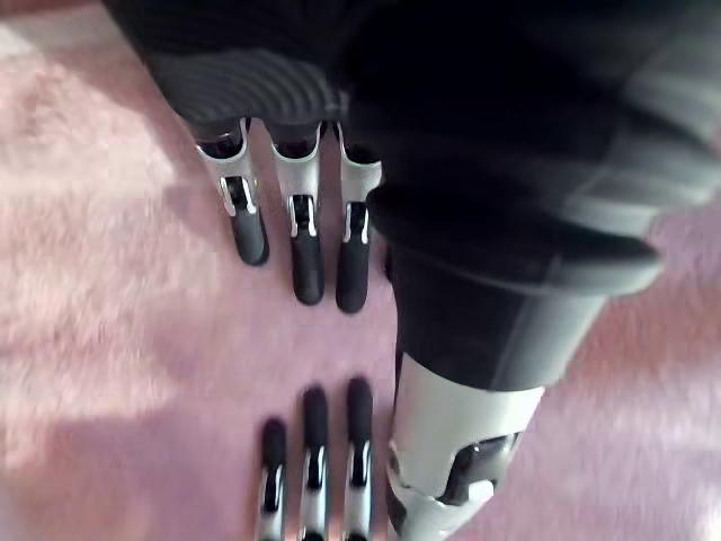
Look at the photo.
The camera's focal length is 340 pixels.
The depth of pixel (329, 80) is 6.4 centimeters.
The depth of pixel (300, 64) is 6.2 centimeters.
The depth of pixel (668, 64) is 3.9 centimeters.
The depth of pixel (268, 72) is 6.6 centimeters.
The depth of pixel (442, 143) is 4.6 centimeters.
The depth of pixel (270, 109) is 7.7 centimeters.
